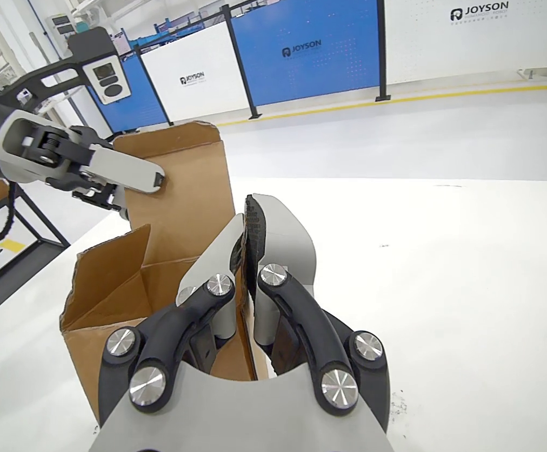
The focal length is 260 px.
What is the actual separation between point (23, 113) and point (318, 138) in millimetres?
2075

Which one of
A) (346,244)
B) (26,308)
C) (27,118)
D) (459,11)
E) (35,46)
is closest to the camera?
(27,118)

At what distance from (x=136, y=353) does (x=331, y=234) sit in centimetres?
30.9

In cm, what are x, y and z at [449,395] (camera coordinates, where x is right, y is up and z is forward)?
(13.0, -12.5, 19.7)

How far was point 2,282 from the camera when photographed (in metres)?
1.00

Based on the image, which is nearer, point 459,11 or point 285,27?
point 459,11

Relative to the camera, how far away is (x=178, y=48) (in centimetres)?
264.1

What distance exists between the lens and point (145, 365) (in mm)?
61

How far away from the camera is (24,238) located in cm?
171.9

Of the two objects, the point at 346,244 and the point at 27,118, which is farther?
the point at 346,244

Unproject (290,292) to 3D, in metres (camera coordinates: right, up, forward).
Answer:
(0.004, -0.020, 0.083)

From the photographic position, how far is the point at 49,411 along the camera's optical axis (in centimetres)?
25.3

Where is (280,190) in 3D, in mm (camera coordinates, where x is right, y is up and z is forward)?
(7, 63, 461)

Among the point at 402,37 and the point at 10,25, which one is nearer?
the point at 402,37

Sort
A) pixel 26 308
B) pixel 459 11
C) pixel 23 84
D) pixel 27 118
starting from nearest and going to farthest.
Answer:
pixel 27 118
pixel 23 84
pixel 26 308
pixel 459 11

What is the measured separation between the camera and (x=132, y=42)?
299.3 cm

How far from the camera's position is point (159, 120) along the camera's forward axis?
3.35m

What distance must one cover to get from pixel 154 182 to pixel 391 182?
35.0 cm

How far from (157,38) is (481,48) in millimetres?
3176

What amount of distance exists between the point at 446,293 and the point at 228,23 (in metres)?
3.01

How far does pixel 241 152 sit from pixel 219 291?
2260 millimetres

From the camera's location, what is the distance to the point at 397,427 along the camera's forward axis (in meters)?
0.19

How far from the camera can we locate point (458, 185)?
361mm
